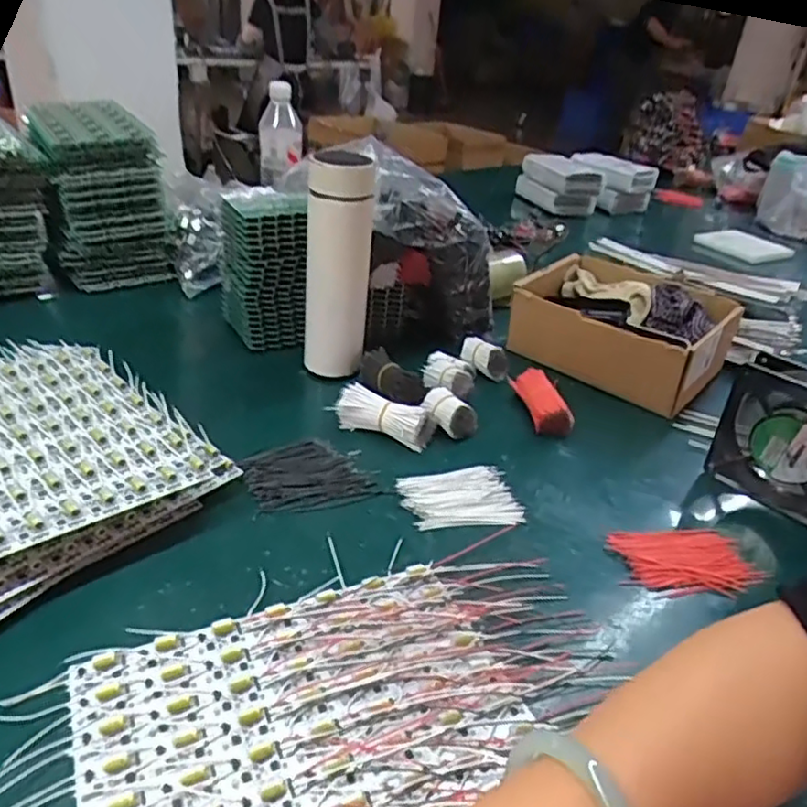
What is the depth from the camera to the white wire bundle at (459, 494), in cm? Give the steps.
Opposite edges: (400, 504), (516, 498)
Actual span across the line of sight: about 9.7 cm
Apparent span = sqrt((516 - 400)^2 + (504 - 498)^2) = 116 px
Focal length: about 660 px
Distance = focal length * actual span / apparent span = 660 * 9.7 / 116 = 55.2 cm
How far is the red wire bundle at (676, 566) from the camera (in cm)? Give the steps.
Opposite edges: (606, 538), (765, 576)
Actual span across the line of sight: about 12.8 cm
Apparent span = sqrt((765 - 606)^2 + (576 - 538)^2) = 163 px
Distance = focal length * actual span / apparent span = 660 * 12.8 / 163 = 51.8 cm
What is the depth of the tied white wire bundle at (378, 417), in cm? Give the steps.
Opposite edges: (335, 401), (431, 437)
Actual span across the line of sight: about 9.7 cm
Apparent span = sqrt((431 - 335)^2 + (437 - 401)^2) = 103 px
Distance = focal length * actual span / apparent span = 660 * 9.7 / 103 = 62.2 cm
